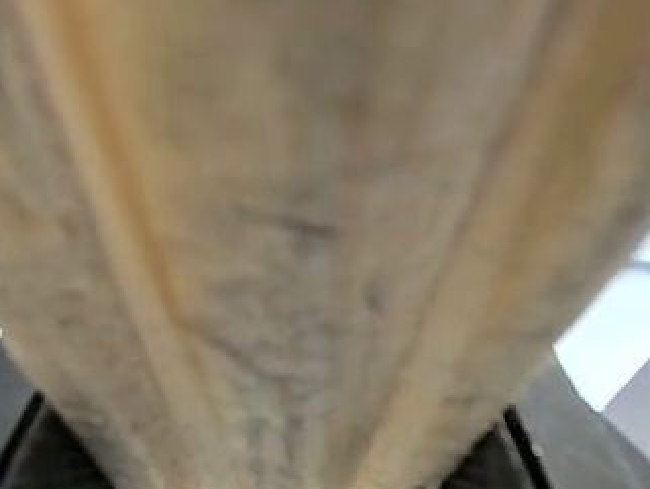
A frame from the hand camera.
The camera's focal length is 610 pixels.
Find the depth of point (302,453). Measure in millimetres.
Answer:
About 62 mm.
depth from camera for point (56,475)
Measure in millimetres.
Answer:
Point (56,475) sits about 61 mm away.
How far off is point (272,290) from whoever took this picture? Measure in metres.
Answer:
That's 0.044 m.
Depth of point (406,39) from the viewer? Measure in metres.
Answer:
0.031 m from the camera.
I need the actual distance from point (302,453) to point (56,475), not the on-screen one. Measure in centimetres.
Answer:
Roughly 2.5 cm.
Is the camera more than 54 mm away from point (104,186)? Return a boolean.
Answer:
False
